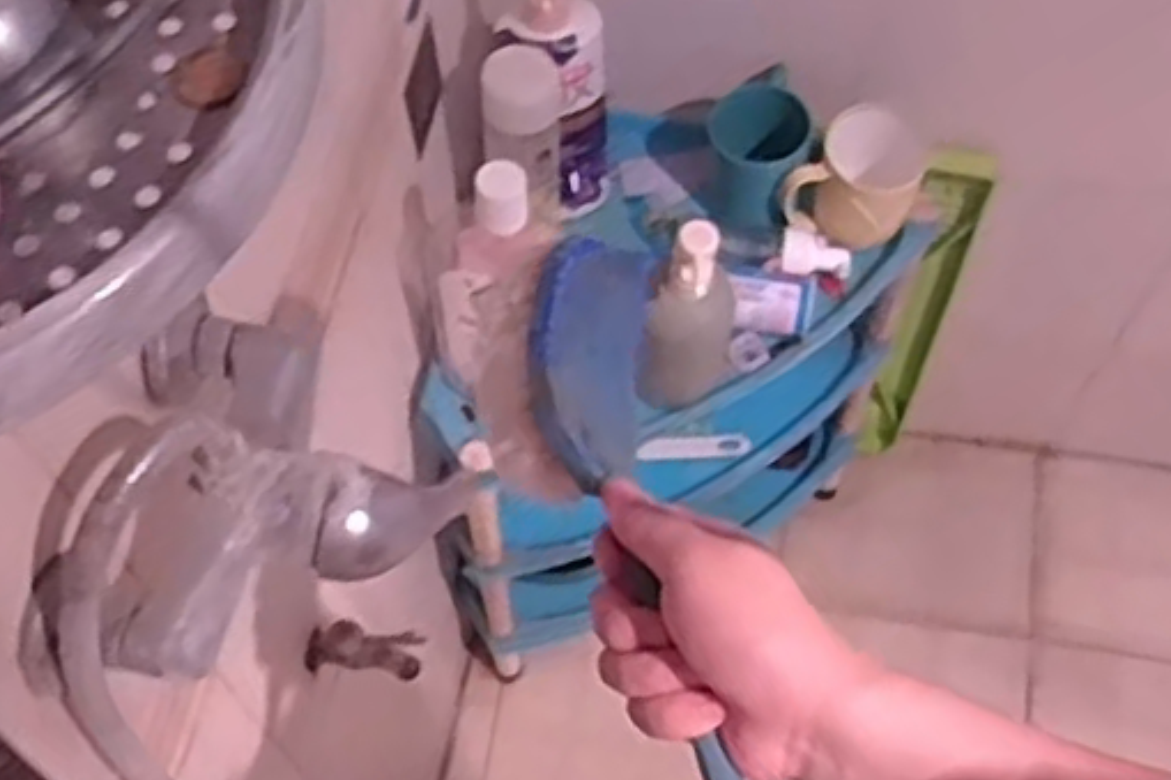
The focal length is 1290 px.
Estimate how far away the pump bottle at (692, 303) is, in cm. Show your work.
Edges: (698, 219), (681, 408)
True size ≈ 14.6 cm
Size in the image = √((698 - 681)² + (408 - 219)²) = 190 px
Depth = focal length · true size / size in the image = 1290 · 14.6 / 190 = 99.1 cm
